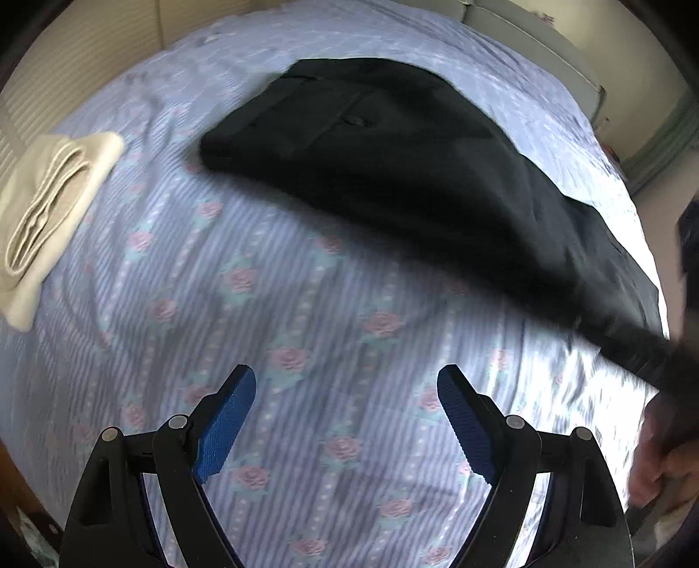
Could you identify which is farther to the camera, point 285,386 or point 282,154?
point 282,154

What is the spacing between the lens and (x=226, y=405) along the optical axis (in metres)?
0.080

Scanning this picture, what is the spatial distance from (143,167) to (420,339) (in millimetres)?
301

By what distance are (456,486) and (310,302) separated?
0.167 meters

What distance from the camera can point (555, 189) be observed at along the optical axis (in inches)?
10.55

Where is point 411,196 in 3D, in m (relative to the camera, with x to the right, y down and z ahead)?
(0.050, -0.076, 0.187)

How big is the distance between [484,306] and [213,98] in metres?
0.376

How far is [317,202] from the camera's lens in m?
0.191

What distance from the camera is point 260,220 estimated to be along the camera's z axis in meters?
0.185

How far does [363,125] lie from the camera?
0.213 m

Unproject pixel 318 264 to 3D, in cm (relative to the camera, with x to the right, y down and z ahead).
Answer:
(-1.8, -2.3, 18.1)

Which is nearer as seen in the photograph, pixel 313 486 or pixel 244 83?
pixel 313 486

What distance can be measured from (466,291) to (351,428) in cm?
13.0

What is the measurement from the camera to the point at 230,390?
8.8cm

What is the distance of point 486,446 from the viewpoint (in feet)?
0.210

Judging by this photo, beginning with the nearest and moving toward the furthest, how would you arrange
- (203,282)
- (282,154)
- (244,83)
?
(203,282) → (282,154) → (244,83)

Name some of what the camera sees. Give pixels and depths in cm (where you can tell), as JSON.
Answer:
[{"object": "folded cream garment", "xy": [48, 219]}, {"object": "floral bed sheet", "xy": [306, 332], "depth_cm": 16.6}]

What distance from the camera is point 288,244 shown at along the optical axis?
0.183 meters
